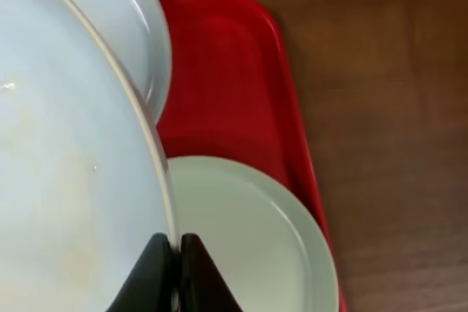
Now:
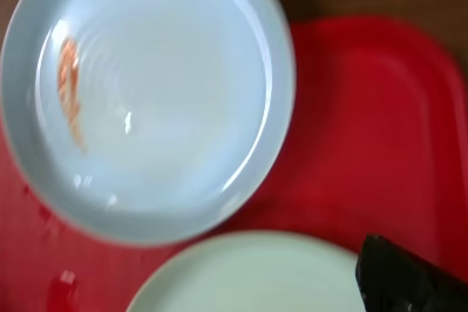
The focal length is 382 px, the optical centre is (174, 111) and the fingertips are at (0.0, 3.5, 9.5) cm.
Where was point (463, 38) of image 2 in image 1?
[275, 0]
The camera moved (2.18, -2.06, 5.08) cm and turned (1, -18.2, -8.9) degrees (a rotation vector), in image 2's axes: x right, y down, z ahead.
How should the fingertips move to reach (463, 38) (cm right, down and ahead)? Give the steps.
In image 1: (275, 0)
Lens distortion: small, but the point shifts too little to triangulate reliably
Depth by eye ≈ 19.7 cm
Right of the camera ≈ 15.1 cm
Down from the camera ≈ -3.8 cm
Offset = (right, down, depth) - fingertips = (15.1, -3.8, 19.7) - (0.0, 3.5, 9.5) = (15.1, -7.3, 10.2) cm
If I closed now, would that point be between the fingertips? no
